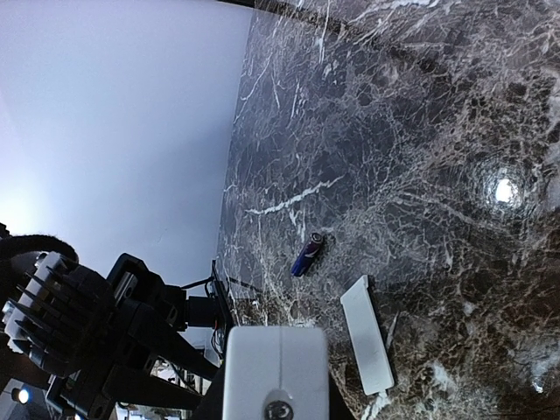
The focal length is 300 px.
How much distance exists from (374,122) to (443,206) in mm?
71

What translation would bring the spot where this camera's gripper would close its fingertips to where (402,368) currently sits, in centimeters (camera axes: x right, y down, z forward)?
(6.0, 2.1, 2.3)

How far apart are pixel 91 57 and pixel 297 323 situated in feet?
2.57

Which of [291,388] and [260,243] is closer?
[291,388]

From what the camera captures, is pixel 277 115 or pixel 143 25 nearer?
pixel 277 115

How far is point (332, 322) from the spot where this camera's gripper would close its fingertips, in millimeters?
99

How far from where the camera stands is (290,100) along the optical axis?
1.007 feet

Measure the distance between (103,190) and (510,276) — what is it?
77.3cm

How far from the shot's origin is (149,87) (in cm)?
66.1

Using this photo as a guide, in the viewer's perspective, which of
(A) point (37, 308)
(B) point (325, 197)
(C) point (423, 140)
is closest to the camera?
(A) point (37, 308)

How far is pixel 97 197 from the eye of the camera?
66.2 centimetres

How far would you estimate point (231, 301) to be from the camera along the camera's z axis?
19.44 inches

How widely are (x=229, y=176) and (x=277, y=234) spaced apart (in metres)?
0.37

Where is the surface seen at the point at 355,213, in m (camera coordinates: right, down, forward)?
(0.050, 0.001, 0.173)

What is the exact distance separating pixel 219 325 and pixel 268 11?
1.961ft

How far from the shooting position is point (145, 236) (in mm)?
707

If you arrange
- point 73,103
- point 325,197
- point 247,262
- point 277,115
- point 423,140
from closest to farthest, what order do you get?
point 423,140 → point 325,197 → point 277,115 → point 247,262 → point 73,103

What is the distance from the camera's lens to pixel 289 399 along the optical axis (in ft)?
0.21

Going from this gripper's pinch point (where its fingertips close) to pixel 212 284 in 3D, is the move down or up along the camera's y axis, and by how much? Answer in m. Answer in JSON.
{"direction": "down", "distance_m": 0.115}

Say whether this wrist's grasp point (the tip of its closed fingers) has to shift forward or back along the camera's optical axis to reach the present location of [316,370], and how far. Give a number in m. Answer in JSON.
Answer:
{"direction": "back", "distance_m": 0.025}

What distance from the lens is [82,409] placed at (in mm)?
105

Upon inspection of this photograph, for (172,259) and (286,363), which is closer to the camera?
(286,363)

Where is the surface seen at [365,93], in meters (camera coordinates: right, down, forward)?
(0.058, -0.073, 0.171)

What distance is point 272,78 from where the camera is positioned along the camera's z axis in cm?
39.0

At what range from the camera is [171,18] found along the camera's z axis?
0.65 m

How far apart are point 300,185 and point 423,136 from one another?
144 millimetres

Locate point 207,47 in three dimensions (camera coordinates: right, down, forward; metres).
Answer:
(-0.165, -0.421, 0.686)
